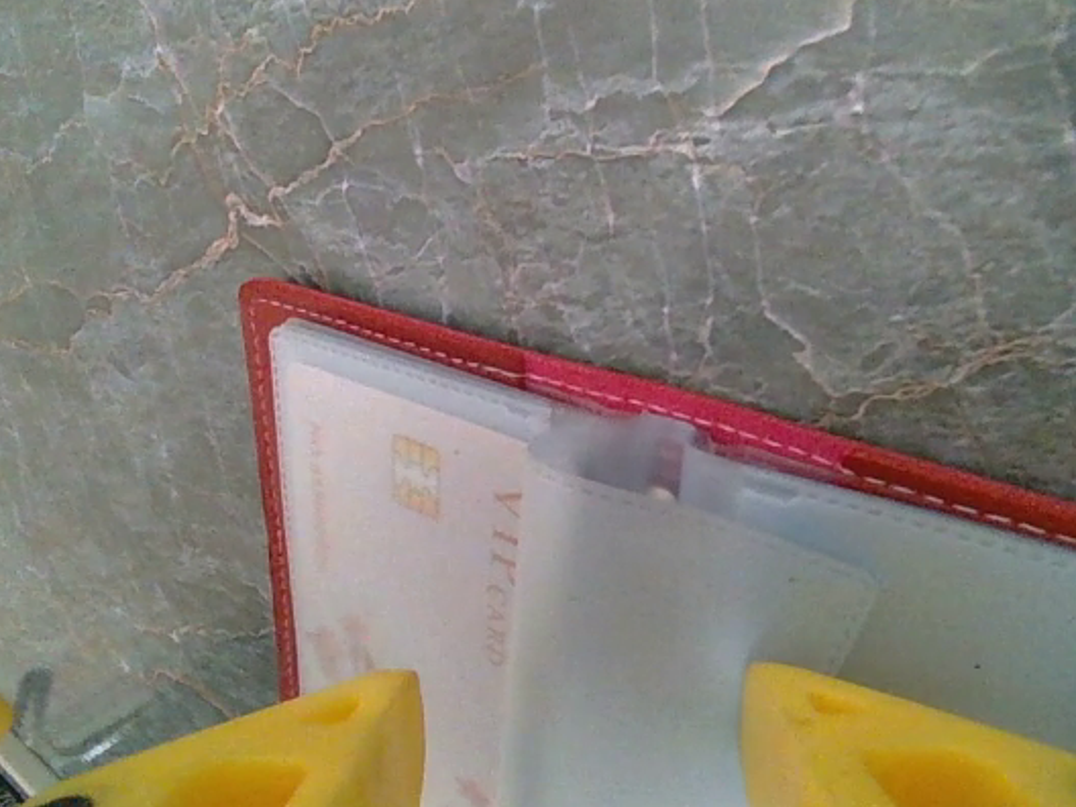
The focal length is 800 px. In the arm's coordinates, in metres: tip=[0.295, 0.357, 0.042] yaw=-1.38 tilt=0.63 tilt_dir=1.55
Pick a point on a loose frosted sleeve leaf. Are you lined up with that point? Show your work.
Loose frosted sleeve leaf: at (669, 693)
Going straight down, the gripper lands at: (633, 648)
Offset right in the picture ≈ 0.004 m
Offset up in the picture ≈ -0.005 m
Picture right, in the arm's axes = (cos(yaw), sin(yaw)) = (cos(-1.38), sin(-1.38)) = (0.190, -0.982)
Picture up, in the arm's axes = (-sin(yaw), cos(yaw)) = (0.982, 0.190)
Move = offset right × picture right + offset up × picture up = 0.004 × (0.190, -0.982) + (-0.005) × (0.982, 0.190) = (-0.004, -0.005) m
Goal = tip + move = (0.295, 0.357) + (-0.004, -0.005) = (0.291, 0.352) m
Length of the move = √((-0.004)² + (-0.005)²) = 0.006 m
Lined up (within 0.02 m)? 0.006 < 0.02, so yes
